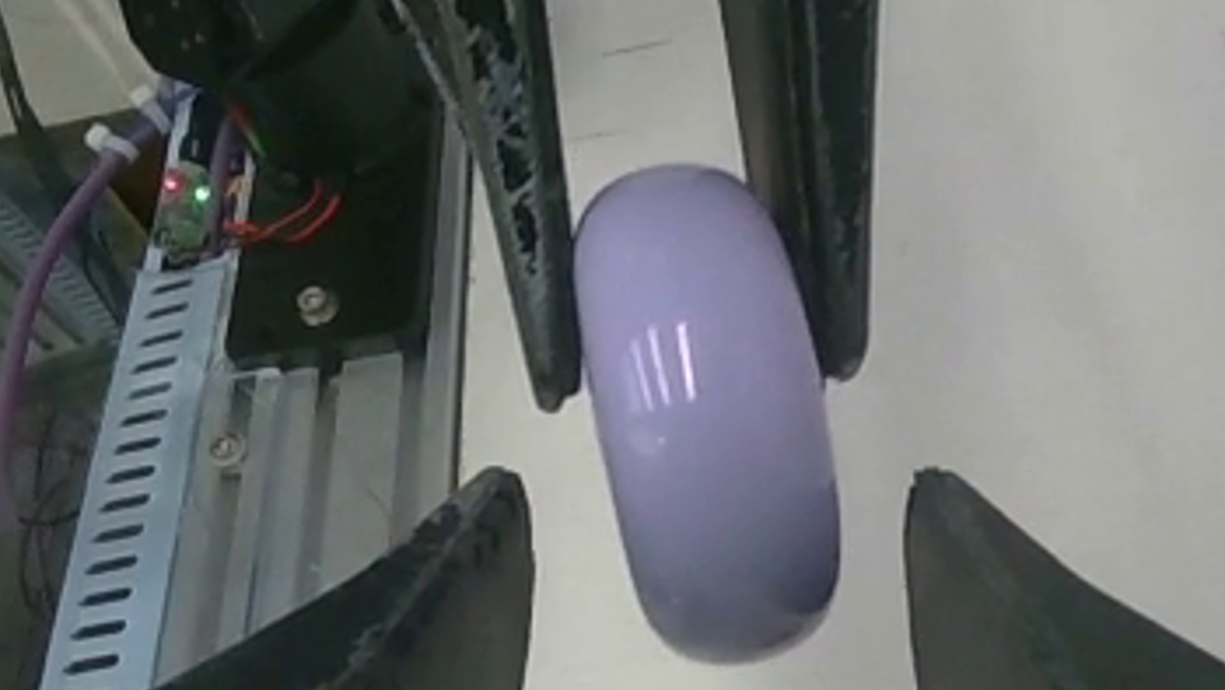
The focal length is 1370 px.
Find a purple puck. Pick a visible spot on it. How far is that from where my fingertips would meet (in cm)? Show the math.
Where the fingertips would meet: at (720, 497), depth ≈ 14.9 cm
Purple puck: at (694, 323), depth ≈ 11.8 cm
Forward = object depth − fingertip depth = 11.8 − 14.9 = -3.1 cm
Right of the fingertips ≈ -0.2 cm
Down from the fingertips ≈ -1.9 cm
Distance = √(forward² + right² + down²) = √((-3.1)² + (-0.2)² + (-1.9)²) = 3.6 cm
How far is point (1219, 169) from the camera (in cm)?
42.6
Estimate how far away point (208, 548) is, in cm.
42.4
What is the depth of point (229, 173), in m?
0.520
